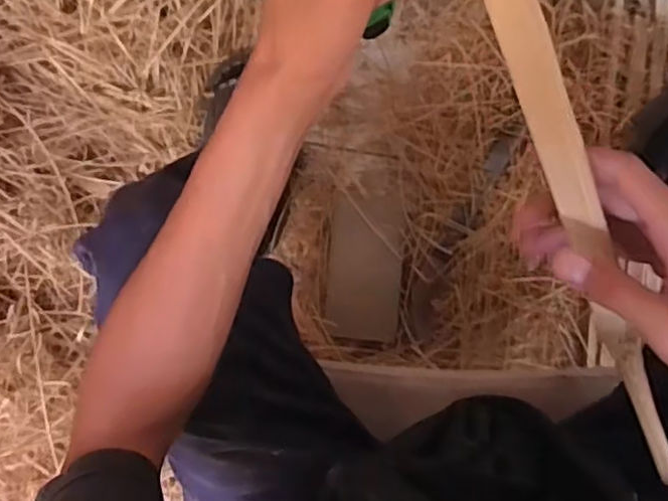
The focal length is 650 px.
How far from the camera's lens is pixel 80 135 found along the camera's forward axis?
870 mm

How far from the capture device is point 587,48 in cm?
92.5

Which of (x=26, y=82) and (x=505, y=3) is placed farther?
(x=26, y=82)

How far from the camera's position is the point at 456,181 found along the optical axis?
926 millimetres

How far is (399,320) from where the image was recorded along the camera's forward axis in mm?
944

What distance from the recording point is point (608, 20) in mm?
907

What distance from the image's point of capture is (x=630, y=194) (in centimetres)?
34.9

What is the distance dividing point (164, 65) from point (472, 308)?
1.810 ft

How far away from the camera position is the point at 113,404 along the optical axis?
41.3 cm

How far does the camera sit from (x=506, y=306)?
3.046 feet

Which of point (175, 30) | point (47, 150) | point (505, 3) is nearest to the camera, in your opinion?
point (505, 3)

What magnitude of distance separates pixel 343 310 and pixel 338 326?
0.081 feet

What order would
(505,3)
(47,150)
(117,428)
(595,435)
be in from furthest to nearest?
(47,150)
(595,435)
(117,428)
(505,3)

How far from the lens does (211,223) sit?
36.8cm

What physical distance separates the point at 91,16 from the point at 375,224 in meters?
0.454

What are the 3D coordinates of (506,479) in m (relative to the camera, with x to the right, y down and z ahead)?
(0.117, 0.155, 0.442)

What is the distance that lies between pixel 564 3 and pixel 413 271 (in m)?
0.424

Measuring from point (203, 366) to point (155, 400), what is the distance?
0.037 metres

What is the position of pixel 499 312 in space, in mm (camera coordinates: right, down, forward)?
(236, 88, 931)

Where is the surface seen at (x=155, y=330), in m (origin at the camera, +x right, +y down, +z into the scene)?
(-0.107, 0.048, 0.393)

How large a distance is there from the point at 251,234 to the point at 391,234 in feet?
1.827

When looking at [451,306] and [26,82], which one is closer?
[26,82]

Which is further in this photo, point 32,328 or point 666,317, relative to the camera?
point 32,328
